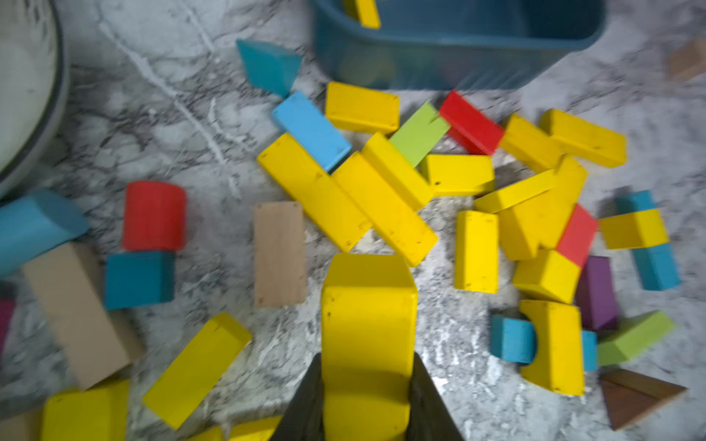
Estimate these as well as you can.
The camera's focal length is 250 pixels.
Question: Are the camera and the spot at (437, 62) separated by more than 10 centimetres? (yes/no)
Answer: Yes.

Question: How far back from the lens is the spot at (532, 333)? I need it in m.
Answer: About 0.19 metres.

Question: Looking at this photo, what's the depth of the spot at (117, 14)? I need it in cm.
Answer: About 18 centimetres.

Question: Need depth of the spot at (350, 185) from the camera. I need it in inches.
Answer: About 7 inches.

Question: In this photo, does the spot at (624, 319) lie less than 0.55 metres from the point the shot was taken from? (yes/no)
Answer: Yes.

